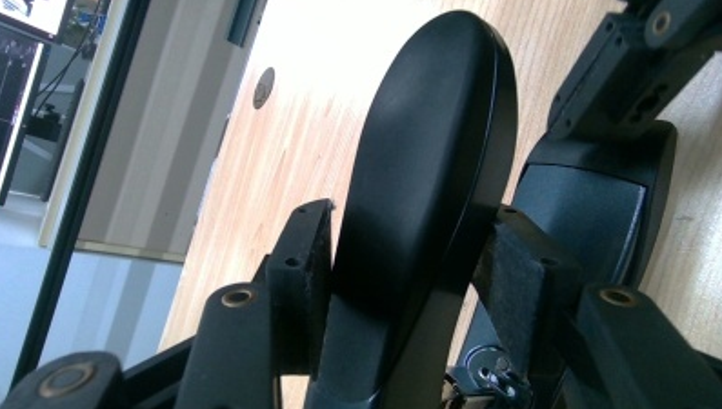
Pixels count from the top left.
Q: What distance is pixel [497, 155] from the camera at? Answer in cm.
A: About 7.4cm
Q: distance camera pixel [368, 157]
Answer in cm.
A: About 8.4cm
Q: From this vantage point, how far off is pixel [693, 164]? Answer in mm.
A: About 130mm
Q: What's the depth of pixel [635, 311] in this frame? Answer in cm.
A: About 6.2cm
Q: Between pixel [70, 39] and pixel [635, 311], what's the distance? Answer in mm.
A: About 2017mm
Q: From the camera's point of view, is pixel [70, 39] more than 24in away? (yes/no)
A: Yes
